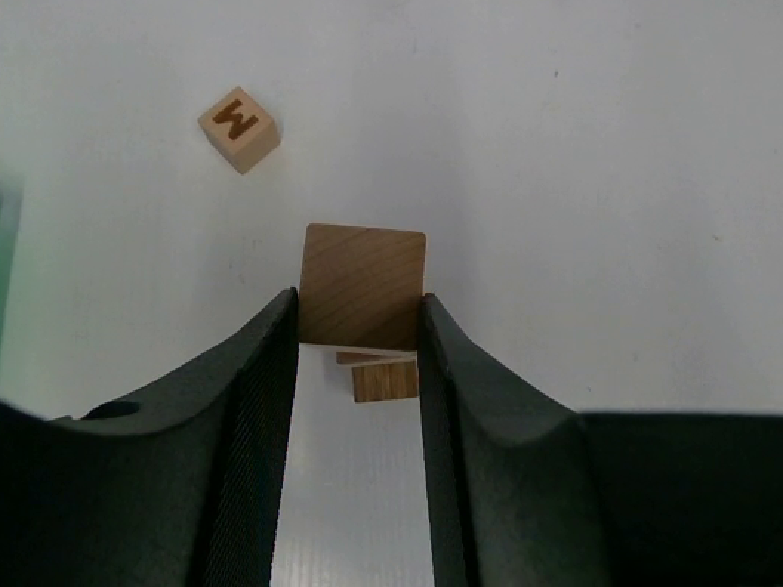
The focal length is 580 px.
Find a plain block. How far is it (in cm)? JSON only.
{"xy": [366, 277], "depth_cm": 14.1}
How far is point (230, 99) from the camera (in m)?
0.313
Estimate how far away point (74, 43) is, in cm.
34.7
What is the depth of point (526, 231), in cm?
33.2
